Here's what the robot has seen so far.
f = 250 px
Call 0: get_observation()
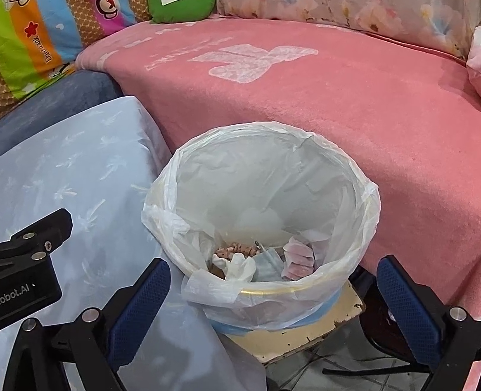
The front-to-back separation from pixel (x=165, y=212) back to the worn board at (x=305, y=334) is 12.6 centimeters.
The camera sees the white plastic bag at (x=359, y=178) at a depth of 27.0 centimeters.
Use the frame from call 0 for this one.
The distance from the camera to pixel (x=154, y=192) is 27.6 centimeters.
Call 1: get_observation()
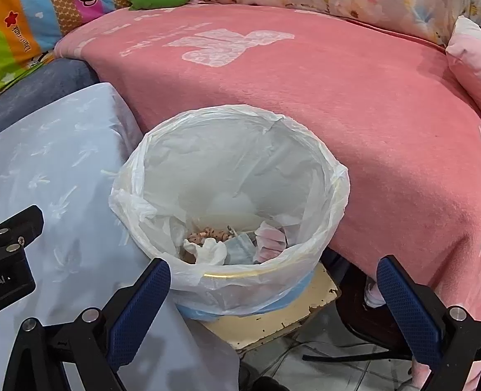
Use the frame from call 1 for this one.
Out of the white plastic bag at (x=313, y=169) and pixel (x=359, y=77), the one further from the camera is pixel (x=359, y=77).
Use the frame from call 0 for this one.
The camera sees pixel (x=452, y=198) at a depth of 22.5 centimeters.
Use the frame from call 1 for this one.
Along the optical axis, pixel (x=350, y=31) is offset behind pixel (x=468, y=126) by 27.6 centimeters.
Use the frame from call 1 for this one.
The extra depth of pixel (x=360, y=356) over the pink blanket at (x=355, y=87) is 14.9 centimeters.
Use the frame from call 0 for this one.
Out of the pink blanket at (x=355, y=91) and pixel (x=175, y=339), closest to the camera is pixel (x=175, y=339).
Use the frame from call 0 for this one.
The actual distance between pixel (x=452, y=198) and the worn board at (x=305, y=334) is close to 31.8 centimeters.
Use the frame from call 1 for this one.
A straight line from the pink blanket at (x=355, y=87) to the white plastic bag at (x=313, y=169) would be 16.9 centimeters long.
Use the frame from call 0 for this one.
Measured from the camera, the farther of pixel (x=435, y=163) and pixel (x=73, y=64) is pixel (x=73, y=64).
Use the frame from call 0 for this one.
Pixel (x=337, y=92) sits 37.8 centimeters from the camera.
